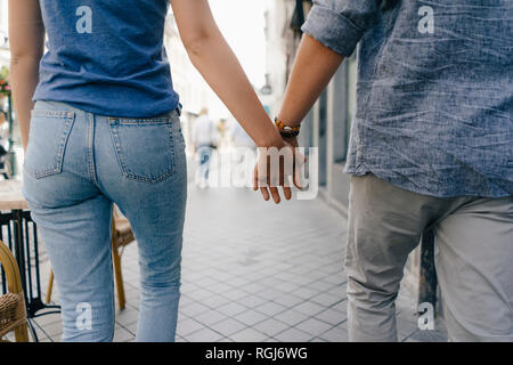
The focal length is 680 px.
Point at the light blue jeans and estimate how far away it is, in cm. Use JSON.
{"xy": [84, 211], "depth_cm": 183.9}
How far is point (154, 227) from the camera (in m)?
1.881
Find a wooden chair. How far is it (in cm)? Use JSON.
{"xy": [116, 253], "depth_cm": 305.5}
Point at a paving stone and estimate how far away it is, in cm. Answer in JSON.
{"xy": [293, 335], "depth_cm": 282.5}
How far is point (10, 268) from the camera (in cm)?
216.6
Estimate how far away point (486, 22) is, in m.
1.789
